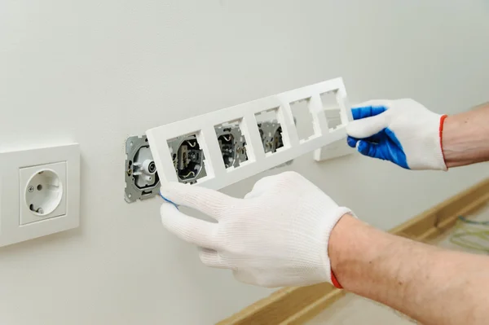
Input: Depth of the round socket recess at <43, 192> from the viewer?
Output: Measured from the camera, the round socket recess at <43, 192> is 57.7 cm away.
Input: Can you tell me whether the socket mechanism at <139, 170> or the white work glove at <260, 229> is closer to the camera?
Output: Of the socket mechanism at <139, 170> and the white work glove at <260, 229>, nearest the camera position is the white work glove.
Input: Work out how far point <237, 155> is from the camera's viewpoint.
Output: The camera is separated from point <237, 155> by 71.1 cm.
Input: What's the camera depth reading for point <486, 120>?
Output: Seen from the camera, point <486, 120> lies at a depth of 73.3 cm.
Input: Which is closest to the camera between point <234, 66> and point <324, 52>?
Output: Comparing how far point <234, 66> and point <324, 52> are from the camera, the nearer is point <234, 66>.
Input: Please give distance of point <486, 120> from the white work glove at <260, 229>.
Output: Straight-line distance, point <486, 120> to the white work glove at <260, 229>: 34.4 cm.
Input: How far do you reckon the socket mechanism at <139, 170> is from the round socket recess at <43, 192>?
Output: Measured point to point, the socket mechanism at <139, 170> and the round socket recess at <43, 192> are 10.4 cm apart.
